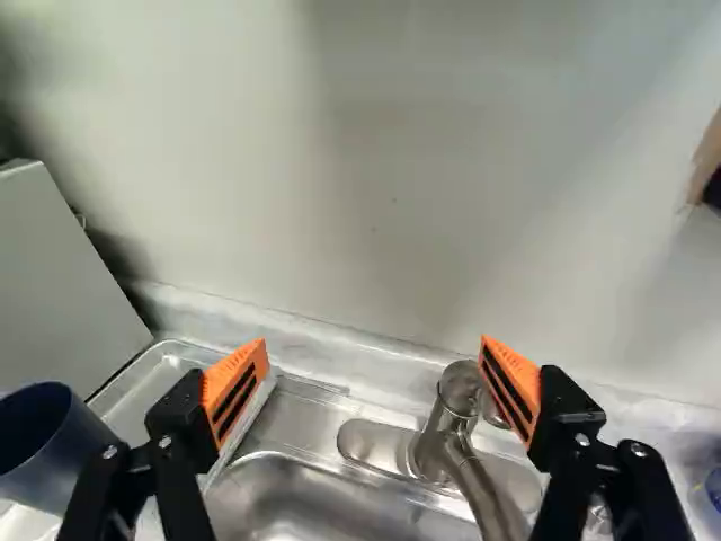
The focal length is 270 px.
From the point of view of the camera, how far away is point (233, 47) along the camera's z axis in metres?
0.232

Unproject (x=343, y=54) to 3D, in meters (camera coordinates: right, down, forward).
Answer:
(-0.022, -0.183, 0.215)

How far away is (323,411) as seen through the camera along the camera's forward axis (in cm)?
40.2

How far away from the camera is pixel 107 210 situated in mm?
400

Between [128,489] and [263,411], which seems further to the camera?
[263,411]

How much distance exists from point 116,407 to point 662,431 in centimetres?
75.2

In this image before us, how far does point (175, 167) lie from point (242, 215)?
9.4 cm

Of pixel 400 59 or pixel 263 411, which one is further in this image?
pixel 263 411

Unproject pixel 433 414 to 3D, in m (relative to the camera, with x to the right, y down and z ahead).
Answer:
(0.065, 0.140, 0.281)

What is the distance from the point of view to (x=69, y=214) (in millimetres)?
311

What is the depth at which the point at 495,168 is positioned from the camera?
9.23 inches

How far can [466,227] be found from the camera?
271 millimetres

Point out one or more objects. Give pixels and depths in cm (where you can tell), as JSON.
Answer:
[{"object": "wall", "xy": [384, 169], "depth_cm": 25.9}, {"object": "dark blue cup", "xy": [58, 451]}, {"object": "faucet", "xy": [461, 424], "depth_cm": 25.2}, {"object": "metal tray", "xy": [168, 357], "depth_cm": 46.2}]

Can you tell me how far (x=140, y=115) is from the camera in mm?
294

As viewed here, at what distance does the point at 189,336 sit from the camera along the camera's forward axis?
0.482m

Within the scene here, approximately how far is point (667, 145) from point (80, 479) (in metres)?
0.381

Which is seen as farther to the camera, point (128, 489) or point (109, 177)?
point (109, 177)

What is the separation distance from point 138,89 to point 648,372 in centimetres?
65.9
